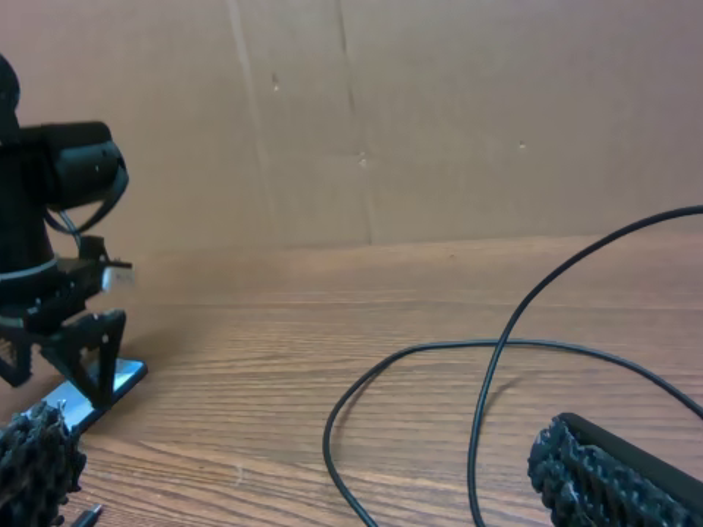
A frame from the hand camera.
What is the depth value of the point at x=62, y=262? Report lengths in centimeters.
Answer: About 39.0cm
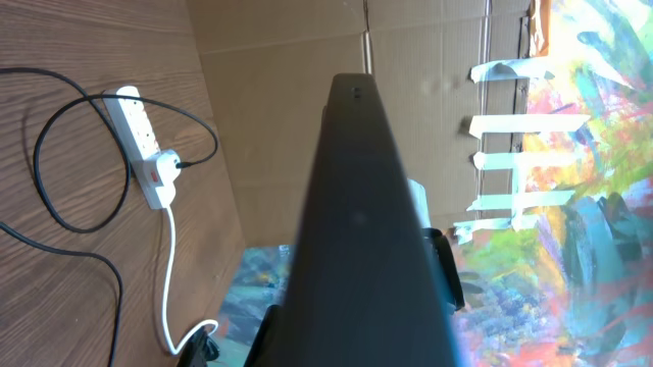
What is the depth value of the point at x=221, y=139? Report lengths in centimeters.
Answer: About 95.5cm
